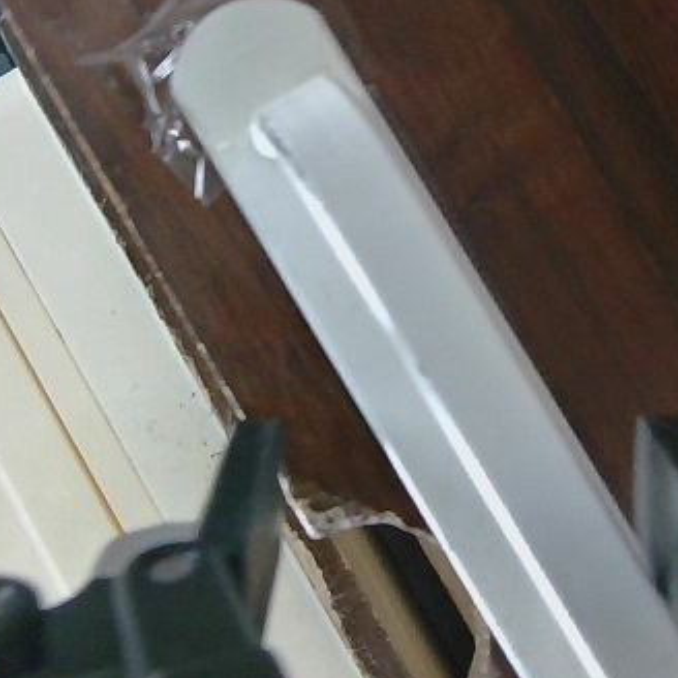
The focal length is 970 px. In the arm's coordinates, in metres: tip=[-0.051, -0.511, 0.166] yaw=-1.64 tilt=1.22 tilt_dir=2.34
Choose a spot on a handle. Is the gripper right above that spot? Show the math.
Handle: pixel (416, 335)
Where the gripper would land: (458, 441)
Offset right in the image: about -0.009 m
Offset up in the image: about 0.025 m
Image right, in the arm's axes = (cos(yaw), sin(yaw)) = (cos(-1.64), sin(-1.64)) = (-0.069, -0.998)
Image up, in the arm's axes = (-sin(yaw), cos(yaw)) = (0.998, -0.069)
Move = offset right * image right + offset up * image up = -0.009 * (-0.069, -0.998) + 0.025 * (0.998, -0.069) = (0.026, 0.007) m
Goal = tip + move = (-0.051, -0.511) + (0.026, 0.007) = (-0.025, -0.504) m
Distance to move = sqrt(0.026^2 + 0.007^2) = 0.027 m
Lined up (within 0.02 m)? 0.027 >= 0.02, so no
